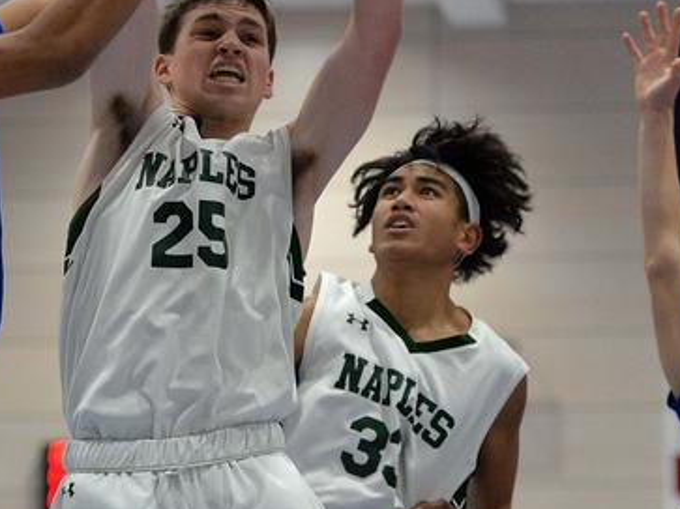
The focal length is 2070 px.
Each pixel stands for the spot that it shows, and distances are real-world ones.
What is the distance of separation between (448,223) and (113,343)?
1668mm

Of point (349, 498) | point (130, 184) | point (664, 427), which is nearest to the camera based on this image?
point (130, 184)

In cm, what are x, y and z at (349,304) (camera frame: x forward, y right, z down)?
(516, 2, 12)

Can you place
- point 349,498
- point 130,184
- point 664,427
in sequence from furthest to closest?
point 664,427 > point 349,498 > point 130,184

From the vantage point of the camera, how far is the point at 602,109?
43.5 ft

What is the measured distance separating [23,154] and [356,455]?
8.98 metres

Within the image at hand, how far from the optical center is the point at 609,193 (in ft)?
43.0

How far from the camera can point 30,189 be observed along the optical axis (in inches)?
534

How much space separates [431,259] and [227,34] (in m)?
1.30

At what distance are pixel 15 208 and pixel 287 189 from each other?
32.2ft

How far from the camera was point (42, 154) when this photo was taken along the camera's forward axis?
13.6 metres

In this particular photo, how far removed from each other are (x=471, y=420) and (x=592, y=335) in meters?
7.98

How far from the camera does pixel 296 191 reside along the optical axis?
4011 millimetres

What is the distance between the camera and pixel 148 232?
151 inches

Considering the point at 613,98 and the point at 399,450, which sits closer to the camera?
the point at 399,450

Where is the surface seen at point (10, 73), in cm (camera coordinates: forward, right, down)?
(328, -52, -29)

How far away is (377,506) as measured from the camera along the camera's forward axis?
194 inches

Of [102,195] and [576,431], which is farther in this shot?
[576,431]

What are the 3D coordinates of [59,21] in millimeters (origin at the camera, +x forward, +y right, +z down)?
(3244, -441, -366)

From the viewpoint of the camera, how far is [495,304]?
1306 centimetres

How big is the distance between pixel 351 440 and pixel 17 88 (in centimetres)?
188

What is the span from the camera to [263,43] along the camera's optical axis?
4199mm

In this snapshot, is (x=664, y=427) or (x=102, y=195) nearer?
(x=102, y=195)
